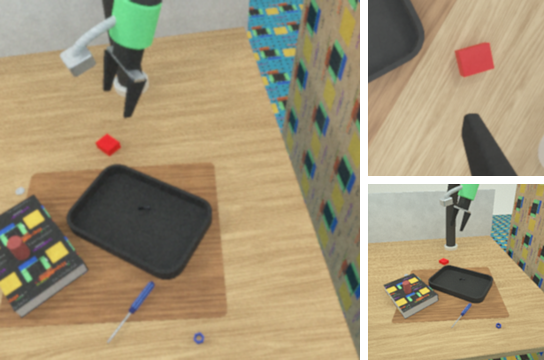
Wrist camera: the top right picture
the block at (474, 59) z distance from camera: 32 cm.
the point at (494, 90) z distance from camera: 37 cm.
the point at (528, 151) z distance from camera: 41 cm.
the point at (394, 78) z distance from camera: 32 cm.
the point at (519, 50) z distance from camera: 36 cm.
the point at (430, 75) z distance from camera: 33 cm.
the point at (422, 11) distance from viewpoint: 31 cm.
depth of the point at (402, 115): 33 cm.
